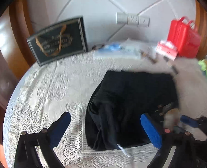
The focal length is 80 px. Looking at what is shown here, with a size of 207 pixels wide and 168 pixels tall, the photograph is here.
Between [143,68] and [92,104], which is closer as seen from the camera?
[92,104]

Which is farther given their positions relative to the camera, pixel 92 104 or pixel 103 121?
pixel 92 104

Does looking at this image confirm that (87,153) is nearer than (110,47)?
Yes

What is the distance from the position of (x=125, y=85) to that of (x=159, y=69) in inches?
7.73

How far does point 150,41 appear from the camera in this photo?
1.928ft

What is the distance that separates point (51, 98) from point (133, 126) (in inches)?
9.47

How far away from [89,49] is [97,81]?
9.00 inches

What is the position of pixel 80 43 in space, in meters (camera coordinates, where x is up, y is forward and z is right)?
(0.182, 0.339, -0.101)

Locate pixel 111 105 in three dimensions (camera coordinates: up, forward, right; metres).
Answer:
(-0.044, 0.169, 0.016)

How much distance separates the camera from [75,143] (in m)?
0.146

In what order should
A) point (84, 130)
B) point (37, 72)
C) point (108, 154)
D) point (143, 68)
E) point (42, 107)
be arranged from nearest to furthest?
point (108, 154), point (84, 130), point (42, 107), point (143, 68), point (37, 72)

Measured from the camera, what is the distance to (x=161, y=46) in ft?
1.083

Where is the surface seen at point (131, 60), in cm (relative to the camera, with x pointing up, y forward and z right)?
(9.4, 32.0, 11.1)

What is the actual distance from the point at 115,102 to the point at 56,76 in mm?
249

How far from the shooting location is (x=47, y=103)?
0.215m

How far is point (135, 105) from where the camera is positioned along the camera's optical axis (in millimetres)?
170

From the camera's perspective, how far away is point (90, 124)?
0.555ft

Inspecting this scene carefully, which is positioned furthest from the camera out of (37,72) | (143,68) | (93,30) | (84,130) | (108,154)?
(93,30)

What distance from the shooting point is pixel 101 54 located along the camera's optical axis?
13.98 inches

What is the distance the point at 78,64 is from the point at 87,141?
0.277 meters

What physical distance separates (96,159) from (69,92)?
19.5 centimetres

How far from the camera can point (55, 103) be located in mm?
216

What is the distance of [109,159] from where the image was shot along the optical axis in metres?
0.121
